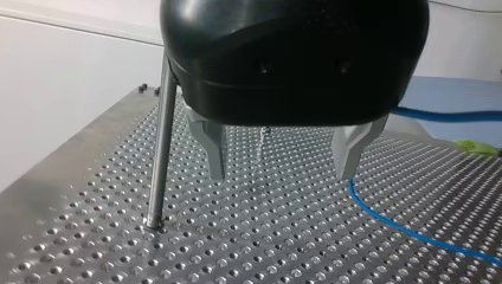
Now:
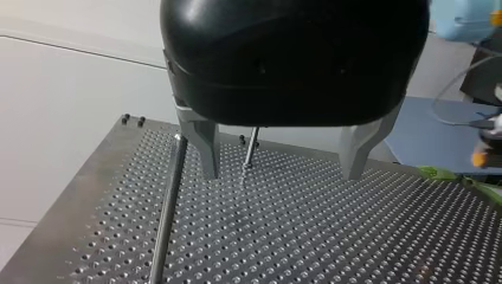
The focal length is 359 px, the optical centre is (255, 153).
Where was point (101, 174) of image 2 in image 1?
[110, 128]
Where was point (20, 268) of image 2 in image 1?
[12, 198]
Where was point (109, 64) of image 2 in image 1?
[132, 47]
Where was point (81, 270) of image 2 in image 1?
[76, 204]
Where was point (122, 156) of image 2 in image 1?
[134, 116]
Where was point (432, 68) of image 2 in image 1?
[468, 48]
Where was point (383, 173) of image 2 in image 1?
[414, 144]
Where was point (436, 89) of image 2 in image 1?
[473, 71]
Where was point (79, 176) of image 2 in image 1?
[88, 129]
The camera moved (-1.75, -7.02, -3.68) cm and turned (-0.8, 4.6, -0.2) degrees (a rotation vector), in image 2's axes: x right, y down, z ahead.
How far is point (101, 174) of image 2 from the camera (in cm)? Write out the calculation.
Same point in image 1: (110, 128)
Lens distortion: small
Corrected for the turn = (110, 128) rotated by (0.8, -4.6, 0.2) degrees = (75, 121)
Parallax in y = 121 − 174 = -53 px
Pixels from centre = 121 − 153 = -32 px
Depth = (focal length × move down − pixels from centre × move ahead) / parallax = (359 × (-7.02) − (-32) × (-3.68)) / (-53) = (-2520.18 − 117.76) / (-53) = -2637.94 / (-53) = 49.8 cm
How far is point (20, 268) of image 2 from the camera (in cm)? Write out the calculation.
Same point in image 1: (12, 198)
Lens distortion: small
Corrected for the turn = (12, 198) rotated by (0.8, -4.6, 0.2) degrees = (-32, 195)
Parallax in y = 195 − 268 = -73 px
Pixels from centre = 195 − 153 = 42 px
Depth = (focal length × move down − pixels from centre × move ahead) / parallax = (359 × (-7.02) − 42 × (-3.68)) / (-73) = (-2520.18 − (-154.56)) / (-73) = -2365.62 / (-73) = 32.4 cm
